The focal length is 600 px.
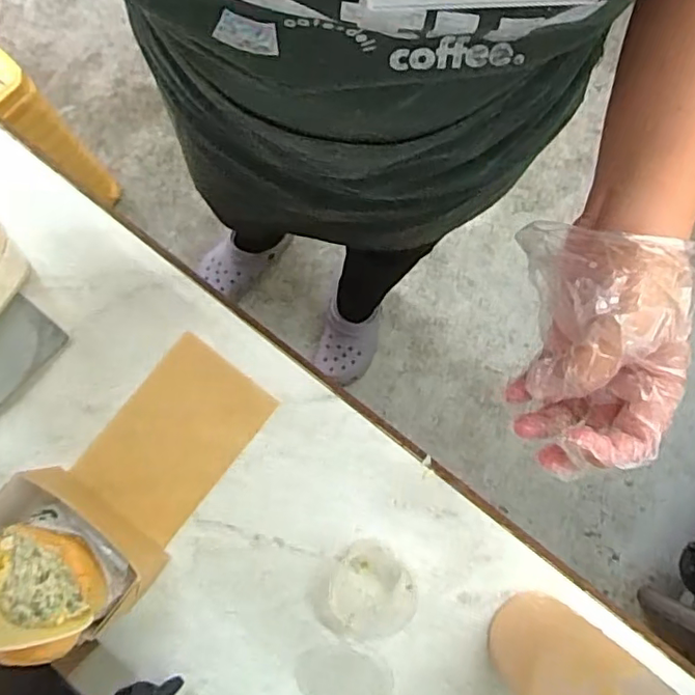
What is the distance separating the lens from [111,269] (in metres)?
0.496

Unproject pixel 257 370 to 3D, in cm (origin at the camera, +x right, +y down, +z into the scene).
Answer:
(-7.2, 1.9, 48.1)

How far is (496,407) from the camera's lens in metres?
1.173

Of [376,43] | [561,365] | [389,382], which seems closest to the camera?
[376,43]

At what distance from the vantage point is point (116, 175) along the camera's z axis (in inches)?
48.01

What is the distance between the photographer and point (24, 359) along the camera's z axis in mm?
477

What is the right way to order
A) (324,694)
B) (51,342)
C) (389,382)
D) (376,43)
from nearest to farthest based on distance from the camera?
(376,43), (324,694), (51,342), (389,382)

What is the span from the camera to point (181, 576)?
0.453m

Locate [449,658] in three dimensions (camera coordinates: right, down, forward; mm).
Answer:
(76, 232, 444)

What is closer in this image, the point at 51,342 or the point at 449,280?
the point at 51,342

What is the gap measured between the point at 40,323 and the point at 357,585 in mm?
326

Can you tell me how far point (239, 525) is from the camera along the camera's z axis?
461mm

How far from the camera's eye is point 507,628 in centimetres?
41.9

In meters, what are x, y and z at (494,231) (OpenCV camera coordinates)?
(0.299, -0.235, 1.212)

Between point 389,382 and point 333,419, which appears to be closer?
point 333,419

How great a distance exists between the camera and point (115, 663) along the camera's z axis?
0.430 metres

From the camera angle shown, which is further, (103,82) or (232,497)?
(103,82)

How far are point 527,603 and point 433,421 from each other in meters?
0.742

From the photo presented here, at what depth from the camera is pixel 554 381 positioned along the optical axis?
28.3cm

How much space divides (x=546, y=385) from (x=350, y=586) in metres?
0.250

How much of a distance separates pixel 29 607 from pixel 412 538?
0.261 meters

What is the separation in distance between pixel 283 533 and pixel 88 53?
4.033 ft

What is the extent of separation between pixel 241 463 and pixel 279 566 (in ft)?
0.275
